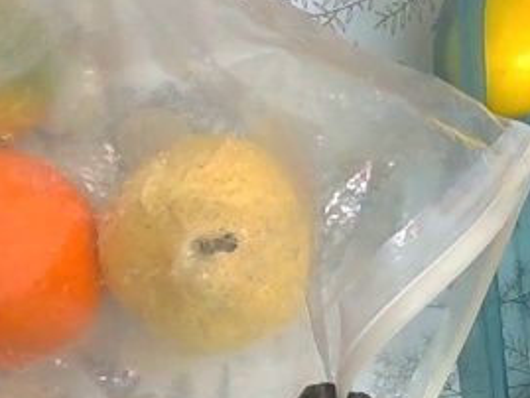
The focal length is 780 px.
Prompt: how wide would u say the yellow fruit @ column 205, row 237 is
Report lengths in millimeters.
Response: 68 mm.

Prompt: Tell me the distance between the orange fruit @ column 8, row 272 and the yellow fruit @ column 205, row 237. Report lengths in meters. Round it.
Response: 0.06 m.

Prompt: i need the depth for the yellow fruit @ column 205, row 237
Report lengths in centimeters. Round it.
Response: 24 cm.

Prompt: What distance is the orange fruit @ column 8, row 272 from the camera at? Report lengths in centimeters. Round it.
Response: 23 cm.

